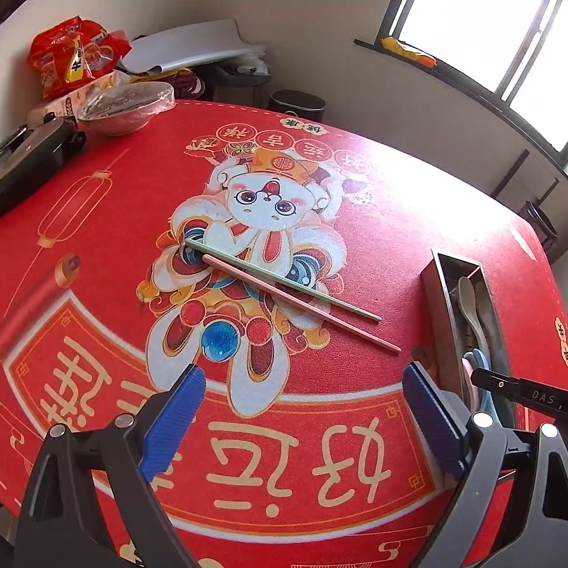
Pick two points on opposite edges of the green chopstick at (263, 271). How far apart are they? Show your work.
Actual span ≈ 22.9 cm
Edge pixels: (183, 240), (381, 319)
Span in pixels = sqrt((381 - 183)^2 + (319 - 240)^2) = 213 px
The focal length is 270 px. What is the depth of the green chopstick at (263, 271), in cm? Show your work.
Depth = focal length * actual span / span in pixels = 270 * 22.9 / 213 = 29.0 cm
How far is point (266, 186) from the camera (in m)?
0.35
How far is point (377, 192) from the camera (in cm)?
40.8
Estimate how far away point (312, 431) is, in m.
0.21
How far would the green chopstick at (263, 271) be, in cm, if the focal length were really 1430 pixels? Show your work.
Depth = focal length * actual span / span in pixels = 1430 * 22.9 / 213 = 153.7 cm
